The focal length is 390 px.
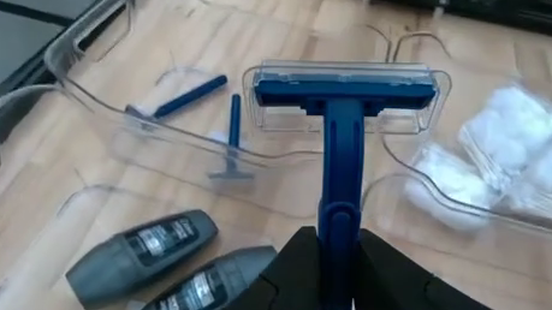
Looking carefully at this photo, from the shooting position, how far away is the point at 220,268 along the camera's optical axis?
272mm

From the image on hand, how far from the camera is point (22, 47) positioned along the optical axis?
5.852ft

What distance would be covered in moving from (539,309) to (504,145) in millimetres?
141

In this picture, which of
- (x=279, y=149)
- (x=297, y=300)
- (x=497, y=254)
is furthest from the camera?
(x=279, y=149)

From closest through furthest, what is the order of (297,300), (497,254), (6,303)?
1. (297,300)
2. (6,303)
3. (497,254)

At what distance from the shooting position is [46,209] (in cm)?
34.1

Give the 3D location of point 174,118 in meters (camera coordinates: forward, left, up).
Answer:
(0.417, 0.105, 0.037)

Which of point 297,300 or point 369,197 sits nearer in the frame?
point 297,300

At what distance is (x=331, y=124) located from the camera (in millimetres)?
92

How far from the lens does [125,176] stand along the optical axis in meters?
0.369

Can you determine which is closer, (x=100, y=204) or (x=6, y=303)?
(x=6, y=303)

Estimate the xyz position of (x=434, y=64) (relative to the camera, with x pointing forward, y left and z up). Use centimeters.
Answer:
(49.9, -20.6, 11.7)

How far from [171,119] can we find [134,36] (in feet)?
0.510

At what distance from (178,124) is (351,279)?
0.347m

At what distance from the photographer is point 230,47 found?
50.0 centimetres

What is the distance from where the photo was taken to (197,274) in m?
0.275

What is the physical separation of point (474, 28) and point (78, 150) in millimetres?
535

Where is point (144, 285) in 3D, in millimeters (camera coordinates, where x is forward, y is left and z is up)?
(280, 94, -94)

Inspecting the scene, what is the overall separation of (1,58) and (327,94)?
6.716 ft

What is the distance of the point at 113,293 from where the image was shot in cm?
26.6

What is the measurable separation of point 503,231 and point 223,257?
25.6 cm

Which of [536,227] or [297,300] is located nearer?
[297,300]

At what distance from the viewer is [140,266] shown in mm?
274
